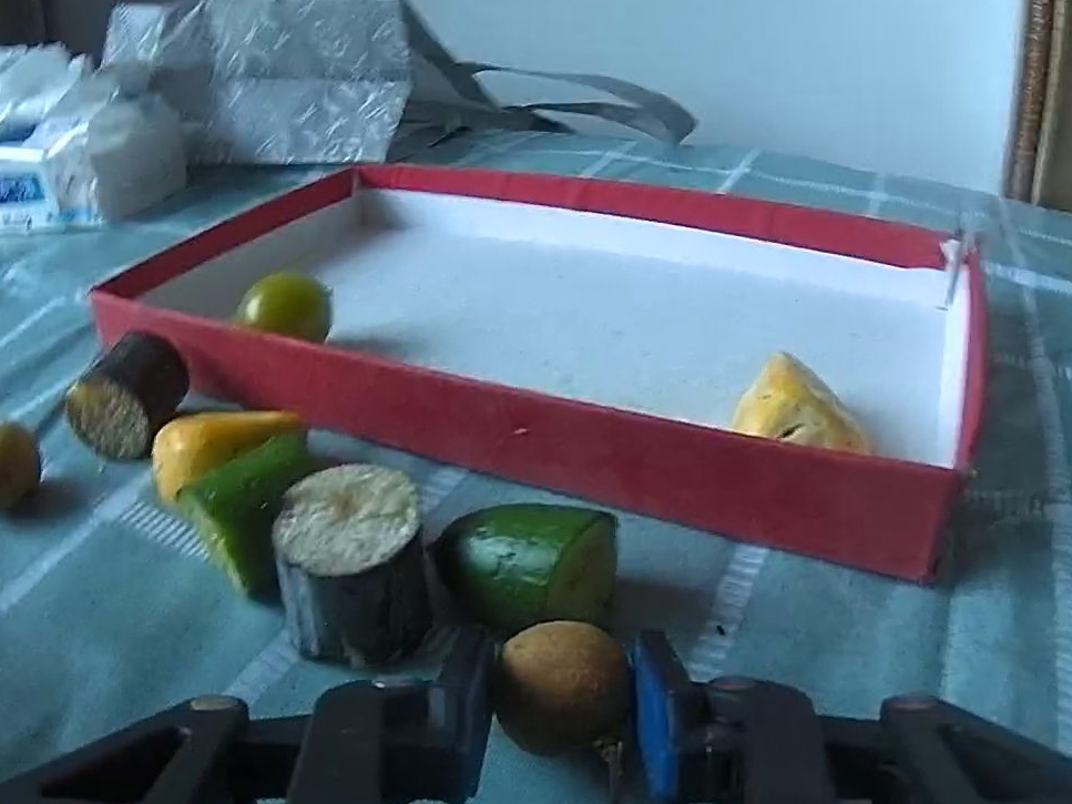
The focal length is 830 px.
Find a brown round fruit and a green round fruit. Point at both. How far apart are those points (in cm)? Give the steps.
Brown round fruit: pixel (562, 692), depth ≈ 12.0 cm
Green round fruit: pixel (285, 302), depth ≈ 28.1 cm
Gap in the image plane ≈ 13.2 cm
Depth gap = 28.1 − 12.0 = 16.1 cm
Distance = √(gap in the image plane² + depth gap²) = √(13.2² + 16.1²) = 20.8 cm
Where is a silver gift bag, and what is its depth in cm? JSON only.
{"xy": [266, 77], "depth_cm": 52.8}
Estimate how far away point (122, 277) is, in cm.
30.4
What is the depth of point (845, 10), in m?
0.621
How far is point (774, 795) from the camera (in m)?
0.070
